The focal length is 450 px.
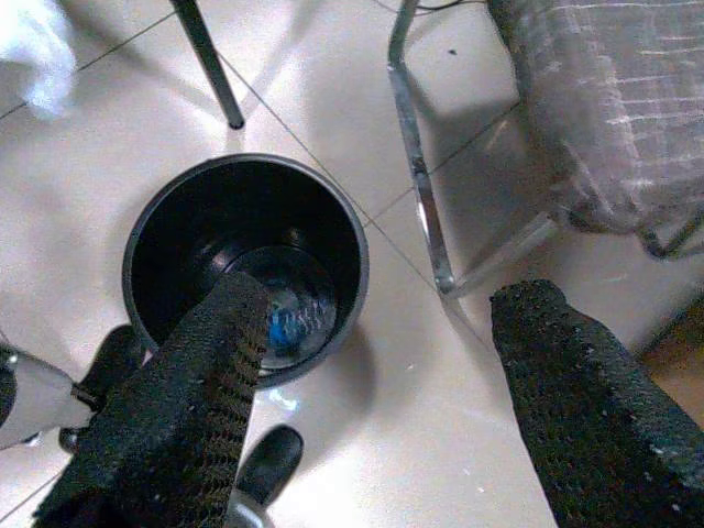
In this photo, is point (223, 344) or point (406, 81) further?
point (406, 81)

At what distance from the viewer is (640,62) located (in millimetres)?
300

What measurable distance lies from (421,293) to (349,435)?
0.233m

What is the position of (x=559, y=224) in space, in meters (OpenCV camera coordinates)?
(0.158, -0.025, 0.339)

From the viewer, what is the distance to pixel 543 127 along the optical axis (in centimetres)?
33.0

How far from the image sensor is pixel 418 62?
79.1cm

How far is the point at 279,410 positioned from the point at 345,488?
5.51 inches

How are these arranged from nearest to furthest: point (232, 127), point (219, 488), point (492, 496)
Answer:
point (219, 488) < point (492, 496) < point (232, 127)

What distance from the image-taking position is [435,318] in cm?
68.0

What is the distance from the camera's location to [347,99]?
2.504 feet

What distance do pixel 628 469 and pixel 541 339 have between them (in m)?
0.025

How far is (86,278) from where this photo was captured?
66.2 cm

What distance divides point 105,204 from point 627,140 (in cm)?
69.6

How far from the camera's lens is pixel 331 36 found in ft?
2.606

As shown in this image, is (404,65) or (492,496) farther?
(404,65)

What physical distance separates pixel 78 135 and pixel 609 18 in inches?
29.57

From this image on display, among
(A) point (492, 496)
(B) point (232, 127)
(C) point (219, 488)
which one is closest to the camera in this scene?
(C) point (219, 488)

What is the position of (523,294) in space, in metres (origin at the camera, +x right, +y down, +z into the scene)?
(0.036, 0.008, 0.093)

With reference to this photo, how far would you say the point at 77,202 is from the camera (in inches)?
27.31

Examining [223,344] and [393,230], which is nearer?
[223,344]

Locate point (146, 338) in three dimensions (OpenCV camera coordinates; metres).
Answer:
(-0.199, 0.078, 0.433)

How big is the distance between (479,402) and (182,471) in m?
0.658

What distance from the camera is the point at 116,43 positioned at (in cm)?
77.6
